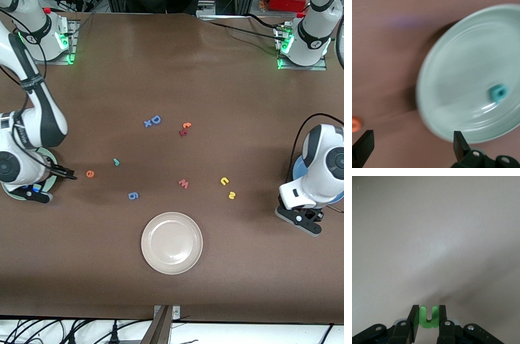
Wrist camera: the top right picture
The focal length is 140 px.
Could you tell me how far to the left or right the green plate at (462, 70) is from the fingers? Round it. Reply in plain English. I need to move sideways to line up with the green plate at (462, 70), and the move is 6 cm right.
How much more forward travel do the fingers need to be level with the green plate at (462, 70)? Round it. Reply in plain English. Projected onto the approach axis, the distance from the fingertips to the green plate at (462, 70) comes to 3 cm.
